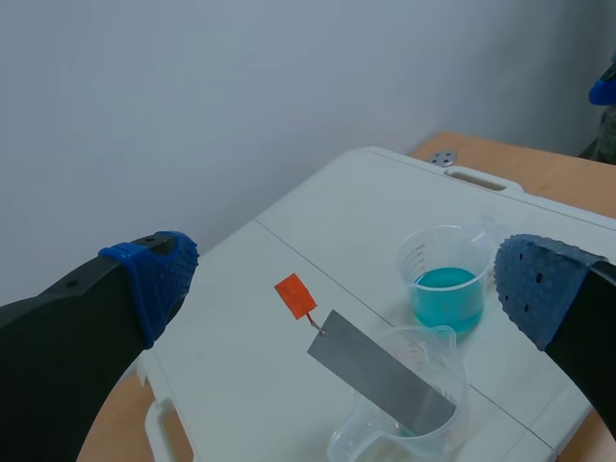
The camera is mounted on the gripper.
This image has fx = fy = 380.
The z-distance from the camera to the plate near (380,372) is 32.8 centimeters.
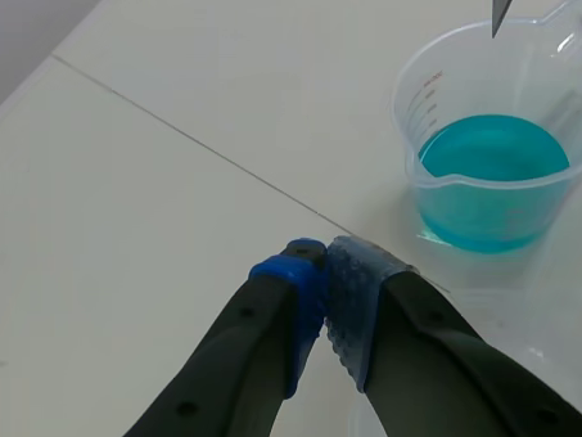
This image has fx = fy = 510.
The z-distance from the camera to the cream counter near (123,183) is 37.2 centimeters.
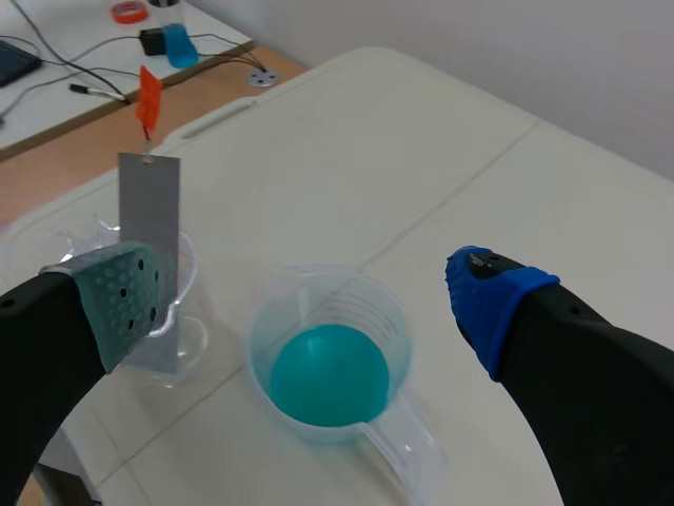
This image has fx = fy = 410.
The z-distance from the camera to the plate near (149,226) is 27.0 centimeters.
